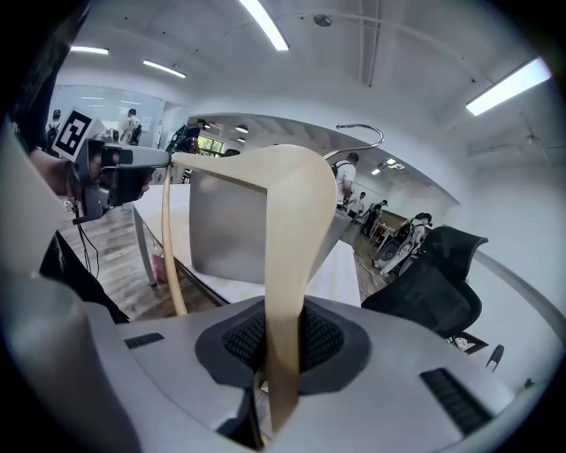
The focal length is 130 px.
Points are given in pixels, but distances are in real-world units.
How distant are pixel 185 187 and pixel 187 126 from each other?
244.9 centimetres

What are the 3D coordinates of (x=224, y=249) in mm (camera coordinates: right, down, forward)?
(-132, 46, 279)

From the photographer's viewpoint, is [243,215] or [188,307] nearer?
[243,215]

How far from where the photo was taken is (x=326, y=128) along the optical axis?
8.058 feet

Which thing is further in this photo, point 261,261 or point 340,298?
point 340,298

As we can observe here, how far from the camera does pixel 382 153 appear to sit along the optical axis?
225.8 cm

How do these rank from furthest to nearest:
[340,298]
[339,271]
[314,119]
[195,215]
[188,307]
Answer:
1. [314,119]
2. [188,307]
3. [339,271]
4. [340,298]
5. [195,215]

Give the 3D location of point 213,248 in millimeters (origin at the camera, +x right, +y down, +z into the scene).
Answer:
(-157, 44, 277)

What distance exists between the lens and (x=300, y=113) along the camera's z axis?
254.9 centimetres

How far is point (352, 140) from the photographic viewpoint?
7.973 feet

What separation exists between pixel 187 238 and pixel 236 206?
0.311 metres

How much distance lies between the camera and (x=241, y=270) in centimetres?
31.2

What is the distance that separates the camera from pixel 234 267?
30.7 cm

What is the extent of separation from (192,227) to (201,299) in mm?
1086

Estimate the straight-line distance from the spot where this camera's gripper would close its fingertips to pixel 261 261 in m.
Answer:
0.199

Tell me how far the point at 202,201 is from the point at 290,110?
367.7cm

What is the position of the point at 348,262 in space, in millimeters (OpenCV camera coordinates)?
(344, 181, 657)

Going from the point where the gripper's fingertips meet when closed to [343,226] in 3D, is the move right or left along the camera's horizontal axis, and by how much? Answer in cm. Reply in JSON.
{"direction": "right", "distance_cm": 14.3}

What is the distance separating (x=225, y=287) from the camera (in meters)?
0.308

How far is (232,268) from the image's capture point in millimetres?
308

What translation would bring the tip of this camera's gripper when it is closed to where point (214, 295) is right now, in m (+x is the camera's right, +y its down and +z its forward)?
(-0.160, 0.107, 0.174)

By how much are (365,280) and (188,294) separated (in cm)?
266.4

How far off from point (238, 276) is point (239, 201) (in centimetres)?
19.9

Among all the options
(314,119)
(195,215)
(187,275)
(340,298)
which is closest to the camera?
(195,215)

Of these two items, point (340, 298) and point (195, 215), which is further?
point (340, 298)

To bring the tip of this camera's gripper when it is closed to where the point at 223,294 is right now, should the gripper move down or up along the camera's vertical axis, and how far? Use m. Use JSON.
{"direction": "down", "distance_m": 0.107}

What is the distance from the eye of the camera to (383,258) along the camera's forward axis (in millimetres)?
2597
